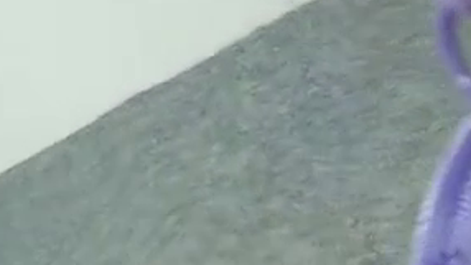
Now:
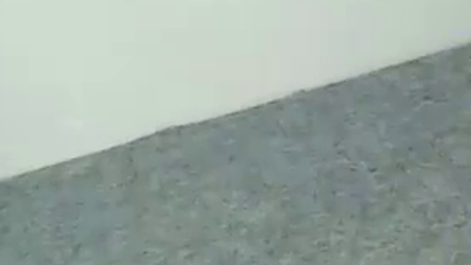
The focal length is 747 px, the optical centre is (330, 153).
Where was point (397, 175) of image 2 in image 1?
[372, 91]
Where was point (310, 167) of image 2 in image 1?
[281, 103]
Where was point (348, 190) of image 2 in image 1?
[324, 118]
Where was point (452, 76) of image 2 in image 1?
out of view
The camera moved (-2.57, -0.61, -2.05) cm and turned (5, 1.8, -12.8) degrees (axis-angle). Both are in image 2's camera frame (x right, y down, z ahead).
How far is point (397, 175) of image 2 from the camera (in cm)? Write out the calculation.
Same point in image 1: (372, 91)
Lens distortion: small
With the camera's turn undone = (372, 91) rotated by (-5, -1.8, 12.8) degrees = (354, 164)
Shift in x = 354 − 397 = -43 px
Pixels from centre = 354 − 330 = 24 px
Depth = (focal length × move right − pixels from centre × move ahead) ÷ shift = (747 × (-2.57) − 24 × (-2.05)) ÷ (-43) = (-1919.79 − (-49.2)) ÷ (-43) = -1870.59 ÷ (-43) = 43.5 cm
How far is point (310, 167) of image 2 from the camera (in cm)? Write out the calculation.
Same point in image 1: (281, 103)
Lens distortion: small
With the camera's turn undone = (281, 103) rotated by (-5, -1.8, 12.8) degrees = (263, 155)
Shift in x = 263 − 310 = -47 px
Pixels from centre = 263 − 330 = -67 px
Depth = (focal length × move right − pixels from centre × move ahead) ÷ shift = (747 × (-2.57) − (-67) × (-2.05)) ÷ (-47) = (-1919.79 − 137.35) ÷ (-47) = -2057.14 ÷ (-47) = 43.8 cm
